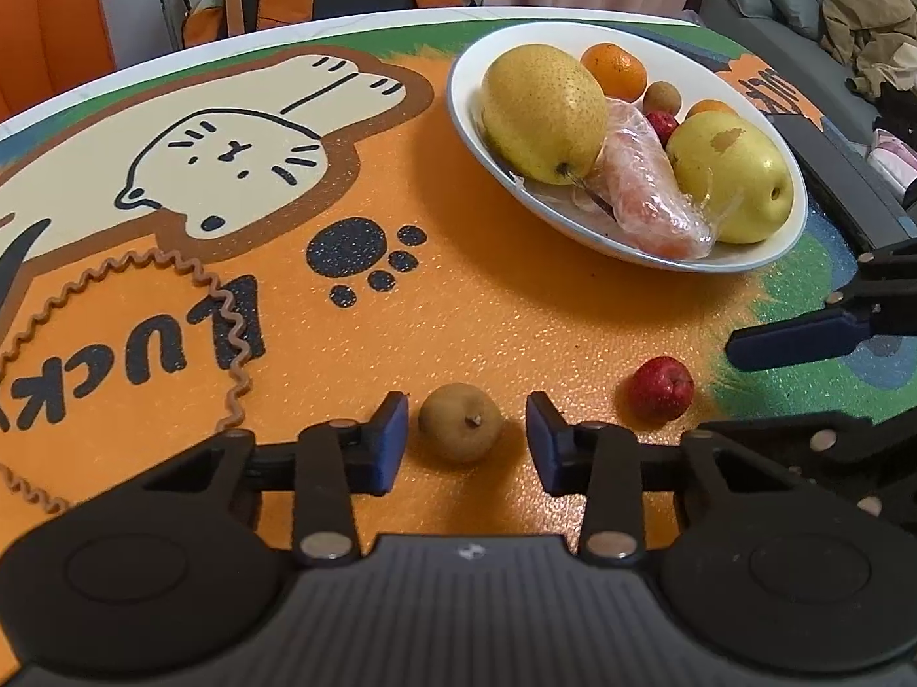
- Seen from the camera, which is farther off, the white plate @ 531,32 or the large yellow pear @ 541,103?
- The white plate
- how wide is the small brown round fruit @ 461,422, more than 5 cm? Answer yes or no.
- No
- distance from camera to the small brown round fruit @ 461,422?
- 15.2 cm
